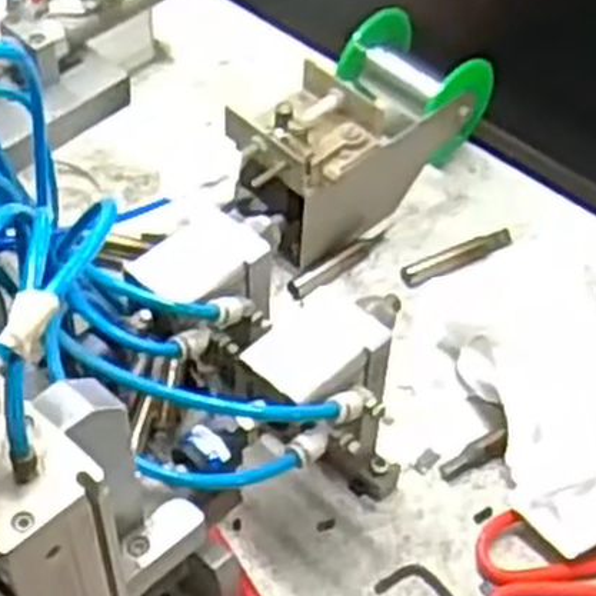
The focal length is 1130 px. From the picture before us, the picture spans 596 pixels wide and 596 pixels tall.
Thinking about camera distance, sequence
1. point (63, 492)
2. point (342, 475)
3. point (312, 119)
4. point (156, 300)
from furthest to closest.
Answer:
point (312, 119)
point (342, 475)
point (156, 300)
point (63, 492)

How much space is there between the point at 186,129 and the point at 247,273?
235mm

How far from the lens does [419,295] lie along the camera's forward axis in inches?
25.30

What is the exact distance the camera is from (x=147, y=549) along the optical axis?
17.52 inches

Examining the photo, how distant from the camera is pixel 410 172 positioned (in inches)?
27.30

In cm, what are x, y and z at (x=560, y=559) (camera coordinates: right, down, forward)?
(12.5, 12.5, 53.7)

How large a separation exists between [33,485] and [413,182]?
422 millimetres

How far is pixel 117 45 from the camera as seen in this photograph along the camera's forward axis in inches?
30.15

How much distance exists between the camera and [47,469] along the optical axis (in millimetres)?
358

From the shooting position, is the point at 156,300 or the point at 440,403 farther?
the point at 440,403

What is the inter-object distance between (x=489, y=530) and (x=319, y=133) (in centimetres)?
24.3

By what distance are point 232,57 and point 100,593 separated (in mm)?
485

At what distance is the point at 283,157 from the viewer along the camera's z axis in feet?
2.02

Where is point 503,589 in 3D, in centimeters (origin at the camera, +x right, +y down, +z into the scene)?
(9.8, 13.9, 53.6)

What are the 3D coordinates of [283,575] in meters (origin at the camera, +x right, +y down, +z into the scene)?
(-0.007, 0.135, 0.543)

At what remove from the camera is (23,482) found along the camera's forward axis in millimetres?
354

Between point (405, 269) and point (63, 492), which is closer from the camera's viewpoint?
point (63, 492)

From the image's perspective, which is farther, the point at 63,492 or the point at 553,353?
the point at 553,353

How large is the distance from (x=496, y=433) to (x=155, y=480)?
0.20 metres

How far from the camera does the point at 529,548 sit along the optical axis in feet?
1.82

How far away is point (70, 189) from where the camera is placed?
71.3 centimetres

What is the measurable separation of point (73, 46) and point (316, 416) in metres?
0.25

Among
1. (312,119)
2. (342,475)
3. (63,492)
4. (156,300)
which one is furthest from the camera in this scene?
(312,119)
